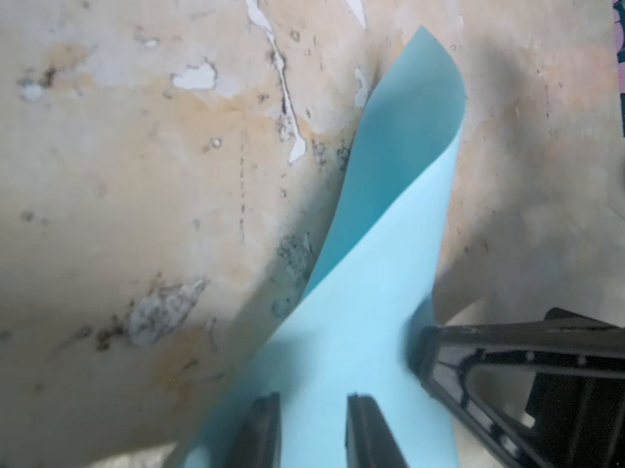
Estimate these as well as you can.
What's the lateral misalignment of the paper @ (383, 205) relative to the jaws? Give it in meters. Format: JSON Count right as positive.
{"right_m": 0.018}
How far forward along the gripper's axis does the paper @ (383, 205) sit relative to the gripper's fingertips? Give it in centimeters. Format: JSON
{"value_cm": 4.0}
